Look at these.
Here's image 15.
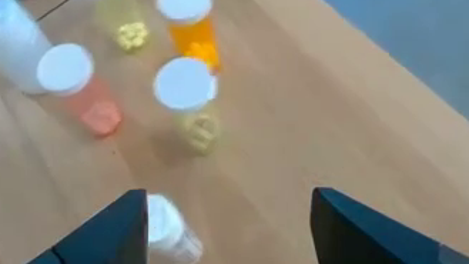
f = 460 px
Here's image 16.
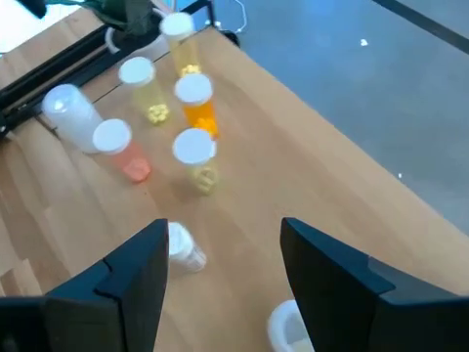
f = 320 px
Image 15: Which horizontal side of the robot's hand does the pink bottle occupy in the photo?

left

